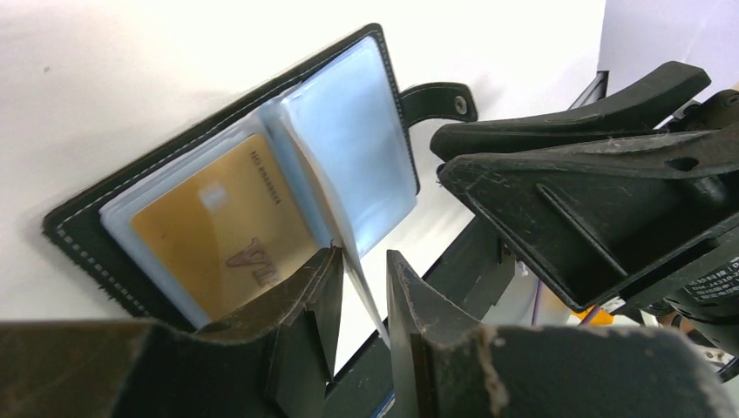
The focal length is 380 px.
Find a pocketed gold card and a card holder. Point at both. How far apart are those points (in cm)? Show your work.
Pocketed gold card: pixel (221, 228), depth ≈ 14.0 cm
Card holder: pixel (291, 106), depth ≈ 15.2 cm
Gap in the image plane ≈ 5.4 cm
Depth gap = 15.2 - 14.0 = 1.2 cm
Distance = sqrt(gap in the image plane^2 + depth gap^2) = sqrt(5.4^2 + 1.2^2) = 5.5 cm
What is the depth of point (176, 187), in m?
0.125
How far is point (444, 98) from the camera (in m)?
0.204
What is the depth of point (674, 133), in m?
0.142
